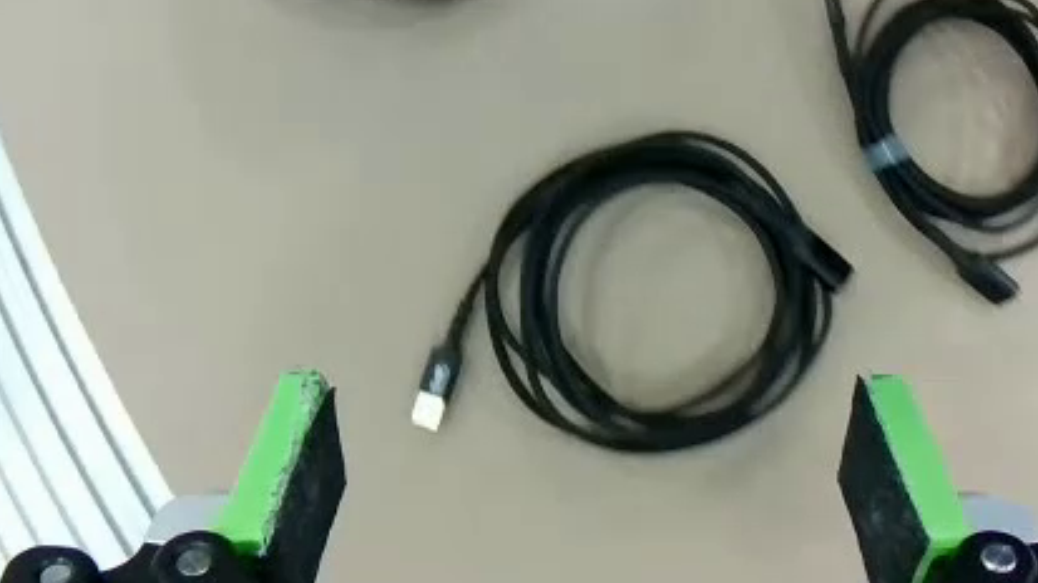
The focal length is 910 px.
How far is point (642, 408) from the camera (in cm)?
39.6
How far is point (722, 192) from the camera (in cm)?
40.6
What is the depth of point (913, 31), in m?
0.428
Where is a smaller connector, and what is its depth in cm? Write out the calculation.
Position in the image: (441, 375)
Endpoints: (422, 428), (449, 347)
Apparent size = √((449 - 422)² + (428 - 347)²) = 85 px
Real size ≈ 3.8 cm
Depth = focal length × real size / apparent size = 910 × 3.8 / 85 = 40.7 cm
